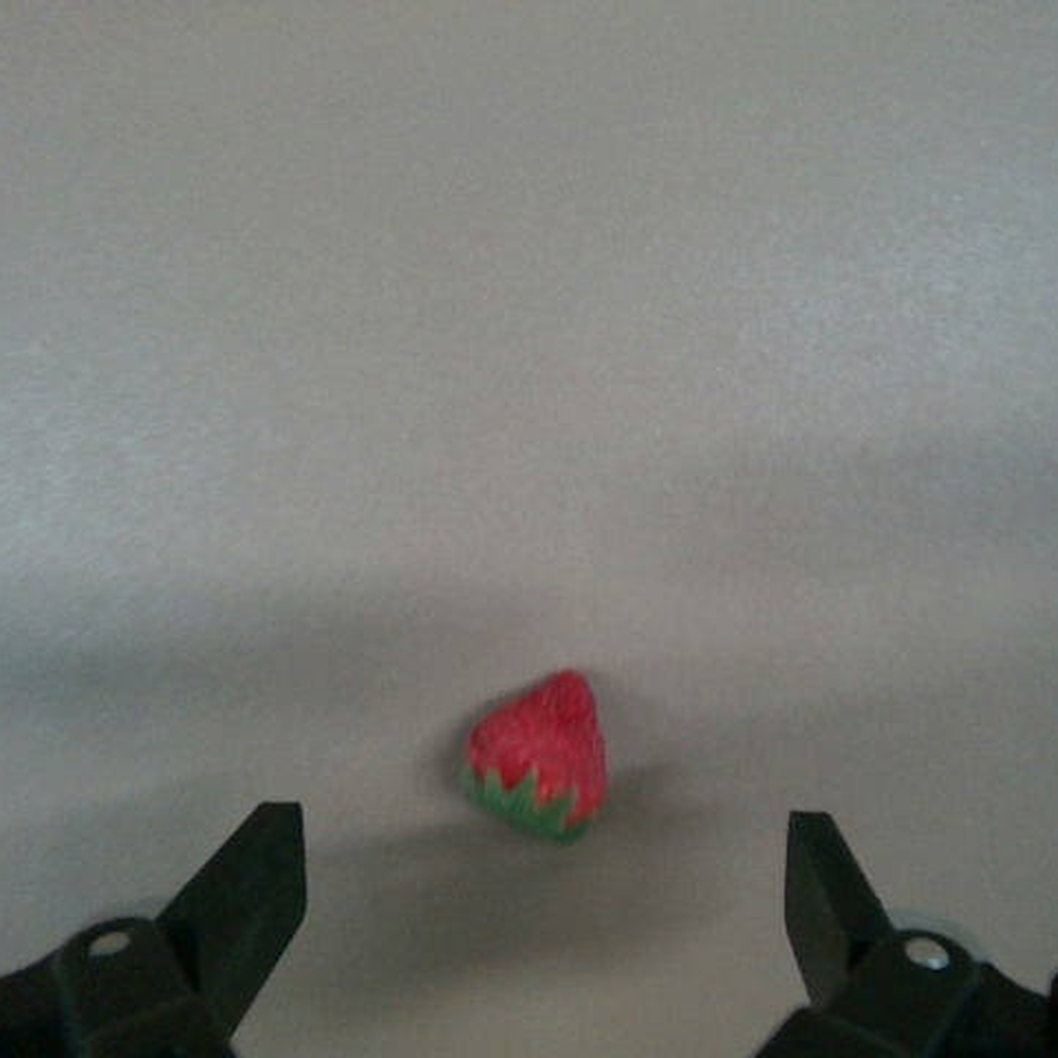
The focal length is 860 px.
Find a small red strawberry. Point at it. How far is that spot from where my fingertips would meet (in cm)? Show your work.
Where the fingertips would meet: pixel (546, 861), depth ≈ 16.4 cm
Small red strawberry: pixel (536, 770), depth ≈ 17.9 cm
Ahead = object depth - fingertip depth = 17.9 - 16.4 = 1.5 cm
Right of the fingertips ≈ -0.3 cm
Down from the fingertips ≈ -1.4 cm
Total distance = sqrt(ahead^2 + right^2 + down^2) = sqrt(1.5^2 + (-0.3)^2 + (-1.4)^2) = 2.1 cm
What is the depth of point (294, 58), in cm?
18.7
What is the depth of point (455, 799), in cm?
19.9
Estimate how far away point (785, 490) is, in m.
0.20
